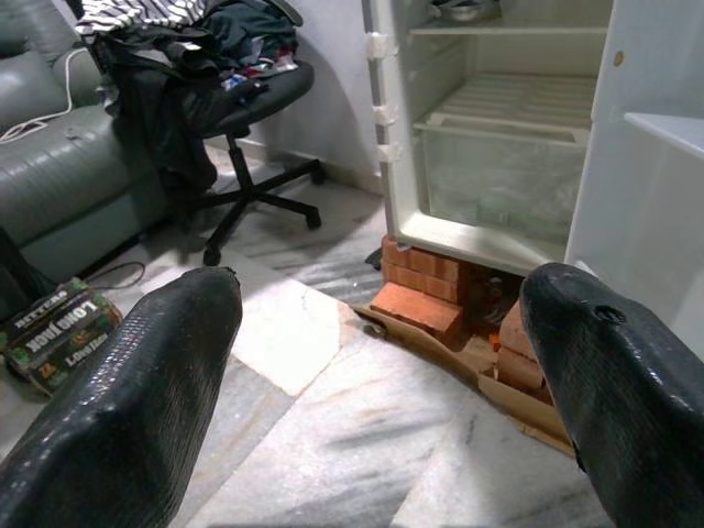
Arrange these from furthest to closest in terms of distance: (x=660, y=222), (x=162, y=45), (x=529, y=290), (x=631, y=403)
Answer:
(x=162, y=45) → (x=660, y=222) → (x=529, y=290) → (x=631, y=403)

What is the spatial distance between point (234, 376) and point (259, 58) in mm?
869

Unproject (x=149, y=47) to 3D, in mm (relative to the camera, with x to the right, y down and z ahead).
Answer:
(-505, -527, 1084)

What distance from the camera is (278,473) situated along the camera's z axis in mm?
858

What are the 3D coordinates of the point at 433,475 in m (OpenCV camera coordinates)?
(0.146, 0.394, 0.814)

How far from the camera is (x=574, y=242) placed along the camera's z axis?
0.628m

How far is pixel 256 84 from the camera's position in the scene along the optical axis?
1.191 metres

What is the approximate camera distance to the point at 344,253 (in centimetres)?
134.8

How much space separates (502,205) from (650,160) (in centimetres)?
39.7

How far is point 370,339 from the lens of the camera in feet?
3.539

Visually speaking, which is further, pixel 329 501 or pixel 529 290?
pixel 329 501

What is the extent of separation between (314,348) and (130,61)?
0.828 m

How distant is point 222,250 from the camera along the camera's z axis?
4.805 feet

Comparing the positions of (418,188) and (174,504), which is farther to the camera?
(418,188)

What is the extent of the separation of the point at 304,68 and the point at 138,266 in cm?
83.7

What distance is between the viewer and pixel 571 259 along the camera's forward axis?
2.109 ft

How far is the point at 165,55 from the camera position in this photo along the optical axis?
42.90 inches

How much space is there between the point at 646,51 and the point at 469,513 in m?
0.730

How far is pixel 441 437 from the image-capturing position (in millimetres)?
866

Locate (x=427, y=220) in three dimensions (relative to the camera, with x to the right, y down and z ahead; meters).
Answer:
(0.164, -0.094, 1.006)

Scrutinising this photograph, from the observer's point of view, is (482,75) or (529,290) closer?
(529,290)

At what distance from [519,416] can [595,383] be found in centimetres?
88.6

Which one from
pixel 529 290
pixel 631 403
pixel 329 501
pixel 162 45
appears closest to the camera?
pixel 631 403
